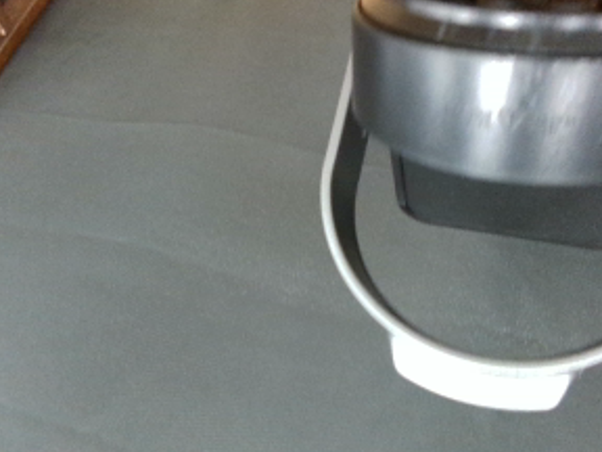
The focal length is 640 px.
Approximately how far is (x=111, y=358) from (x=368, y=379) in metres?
0.184

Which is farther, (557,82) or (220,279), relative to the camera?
(220,279)

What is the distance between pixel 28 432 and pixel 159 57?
0.367 m

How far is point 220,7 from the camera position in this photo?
0.661 meters

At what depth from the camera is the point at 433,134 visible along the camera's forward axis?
16.5 centimetres

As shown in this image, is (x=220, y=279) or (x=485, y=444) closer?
(x=485, y=444)

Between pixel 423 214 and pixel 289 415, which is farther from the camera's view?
pixel 289 415

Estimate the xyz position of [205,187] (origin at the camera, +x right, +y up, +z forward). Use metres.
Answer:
(-0.079, 0.032, 0.530)

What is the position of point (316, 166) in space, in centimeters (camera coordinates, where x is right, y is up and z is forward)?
(1.3, 5.0, 53.0)

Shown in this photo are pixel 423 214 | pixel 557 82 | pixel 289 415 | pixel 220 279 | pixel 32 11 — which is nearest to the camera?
pixel 557 82

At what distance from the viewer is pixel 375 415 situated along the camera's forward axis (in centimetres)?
41.0

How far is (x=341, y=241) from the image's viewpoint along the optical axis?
0.693 ft

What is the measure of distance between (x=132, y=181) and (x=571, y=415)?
381 mm

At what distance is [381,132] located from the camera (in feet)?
0.593

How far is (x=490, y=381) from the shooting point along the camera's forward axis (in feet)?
0.637

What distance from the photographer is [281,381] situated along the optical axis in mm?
438

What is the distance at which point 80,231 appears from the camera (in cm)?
53.3

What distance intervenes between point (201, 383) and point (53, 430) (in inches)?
4.10

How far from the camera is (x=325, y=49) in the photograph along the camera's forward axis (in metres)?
0.598

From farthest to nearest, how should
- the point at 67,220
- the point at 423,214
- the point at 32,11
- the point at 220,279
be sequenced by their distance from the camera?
the point at 32,11, the point at 67,220, the point at 220,279, the point at 423,214

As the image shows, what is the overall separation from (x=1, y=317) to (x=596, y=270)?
43.7cm

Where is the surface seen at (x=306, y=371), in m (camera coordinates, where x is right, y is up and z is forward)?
(0.004, -0.100, 0.438)

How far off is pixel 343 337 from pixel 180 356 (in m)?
0.116
